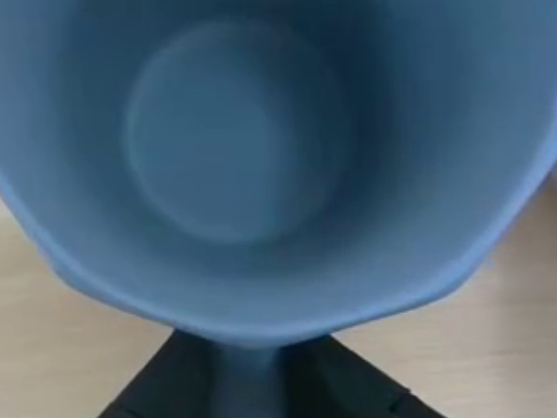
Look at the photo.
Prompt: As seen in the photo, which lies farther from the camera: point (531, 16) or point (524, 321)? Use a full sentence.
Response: Between point (531, 16) and point (524, 321), the greater distance from the camera belongs to point (524, 321).

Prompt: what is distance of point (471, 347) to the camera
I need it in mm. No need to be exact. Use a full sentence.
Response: The distance between the camera and point (471, 347) comes out to 195 mm.

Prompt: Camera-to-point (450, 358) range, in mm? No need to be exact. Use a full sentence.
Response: In this image, the depth of point (450, 358) is roughly 195 mm.

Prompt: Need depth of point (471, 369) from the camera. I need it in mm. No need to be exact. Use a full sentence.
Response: The depth at point (471, 369) is 195 mm.

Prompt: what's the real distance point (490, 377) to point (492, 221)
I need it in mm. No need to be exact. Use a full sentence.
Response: Going straight from point (490, 377) to point (492, 221) covers 128 mm.

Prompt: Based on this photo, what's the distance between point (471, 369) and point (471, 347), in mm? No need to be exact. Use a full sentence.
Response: The direct distance between point (471, 369) and point (471, 347) works out to 7 mm.

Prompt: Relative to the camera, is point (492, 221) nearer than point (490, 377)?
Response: yes

